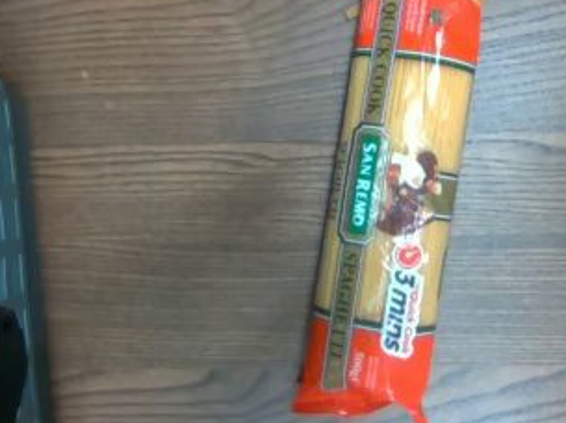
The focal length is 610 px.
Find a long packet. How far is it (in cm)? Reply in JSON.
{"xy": [396, 175], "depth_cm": 40.1}
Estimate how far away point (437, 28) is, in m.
0.407
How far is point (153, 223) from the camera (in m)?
0.445
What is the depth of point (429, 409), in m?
0.423
